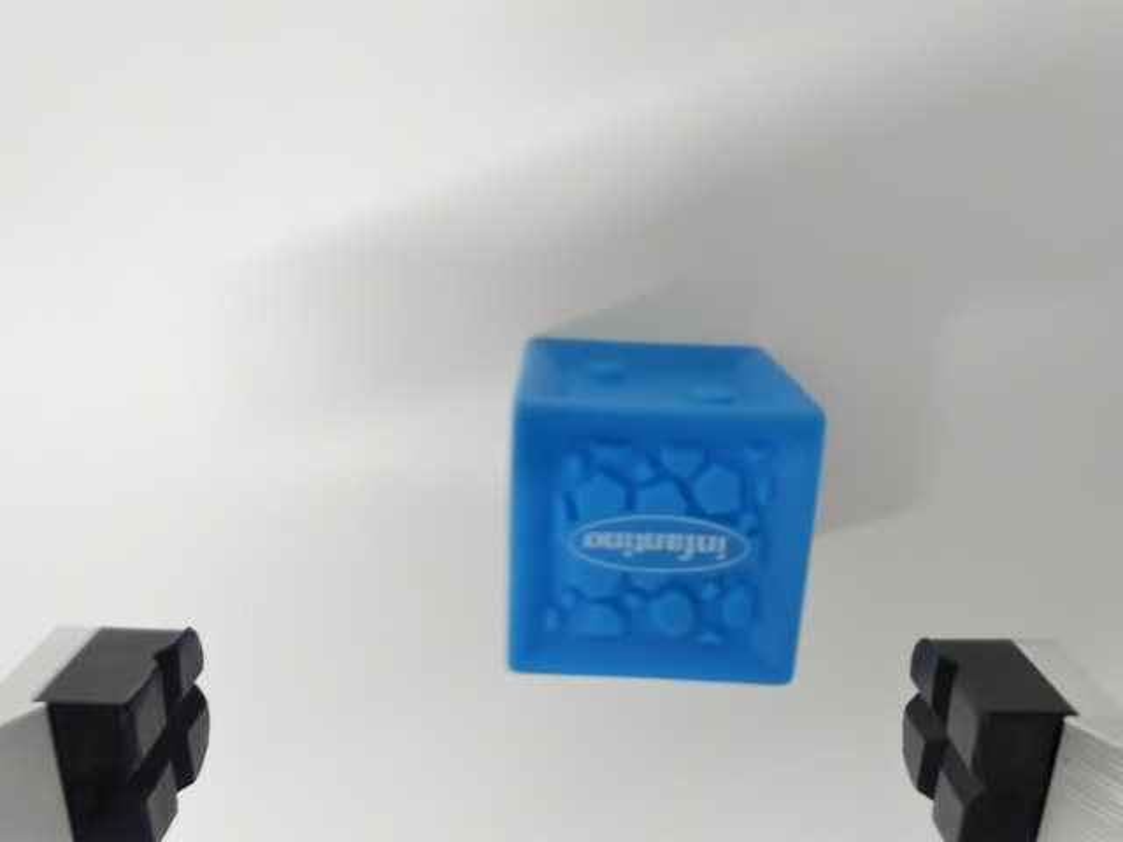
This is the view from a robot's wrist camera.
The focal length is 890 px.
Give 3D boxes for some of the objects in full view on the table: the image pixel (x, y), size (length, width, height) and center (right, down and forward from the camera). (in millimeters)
- blue toy block: [664, 497], [53, 53, 52], [18, 14, 184] mm

